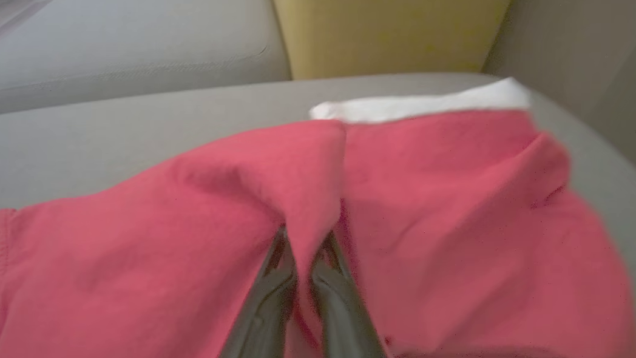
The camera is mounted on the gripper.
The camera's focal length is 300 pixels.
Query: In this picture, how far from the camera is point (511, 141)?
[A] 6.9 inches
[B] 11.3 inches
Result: [A]
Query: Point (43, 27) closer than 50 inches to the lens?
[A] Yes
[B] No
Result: [A]
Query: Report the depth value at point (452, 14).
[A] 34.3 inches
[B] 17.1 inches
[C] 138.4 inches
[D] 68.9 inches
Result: [B]
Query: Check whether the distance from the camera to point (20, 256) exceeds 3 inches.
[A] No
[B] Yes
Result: [B]
